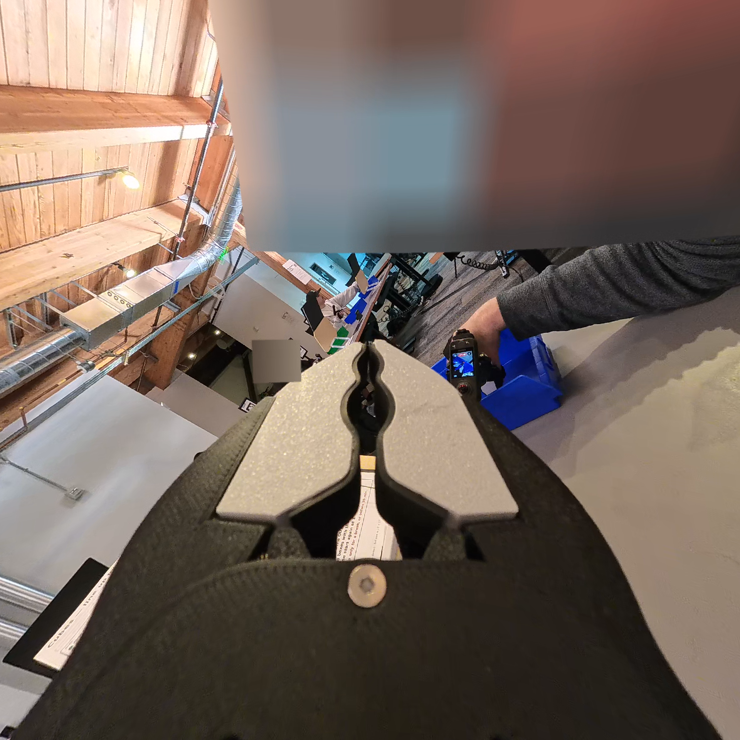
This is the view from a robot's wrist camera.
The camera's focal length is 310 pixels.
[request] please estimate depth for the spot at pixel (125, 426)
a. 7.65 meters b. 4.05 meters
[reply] b. 4.05 meters
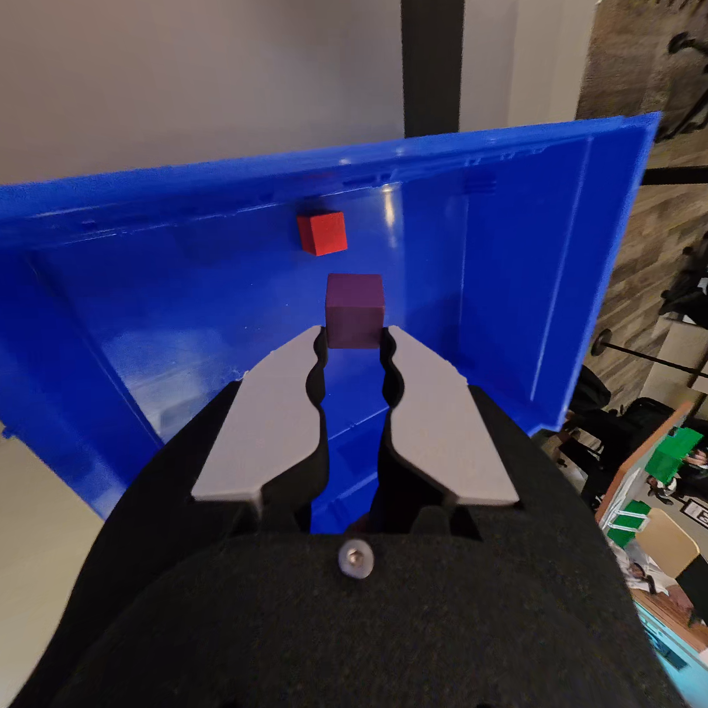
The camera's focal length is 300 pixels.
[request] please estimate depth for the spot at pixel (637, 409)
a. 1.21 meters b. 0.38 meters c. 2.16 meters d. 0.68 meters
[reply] c. 2.16 meters
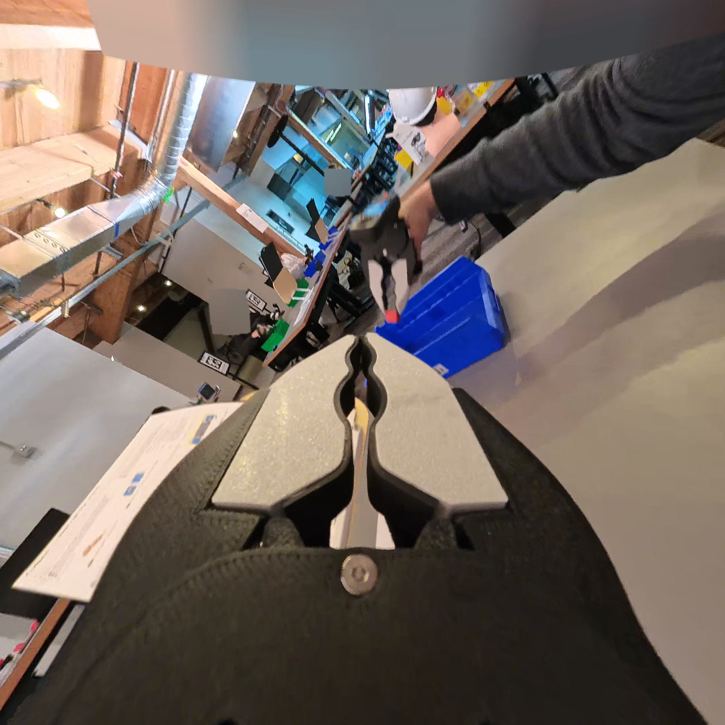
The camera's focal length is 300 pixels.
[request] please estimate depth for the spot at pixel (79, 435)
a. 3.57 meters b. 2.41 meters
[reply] a. 3.57 meters
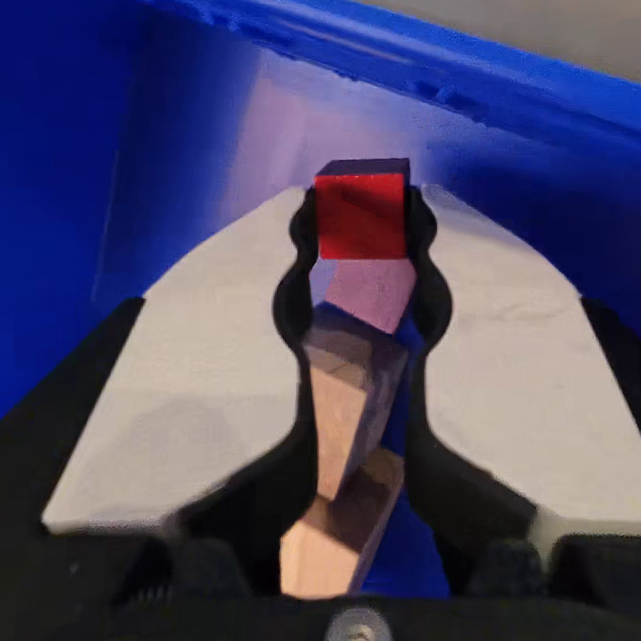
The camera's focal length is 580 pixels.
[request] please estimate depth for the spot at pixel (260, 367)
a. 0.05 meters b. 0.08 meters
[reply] b. 0.08 meters
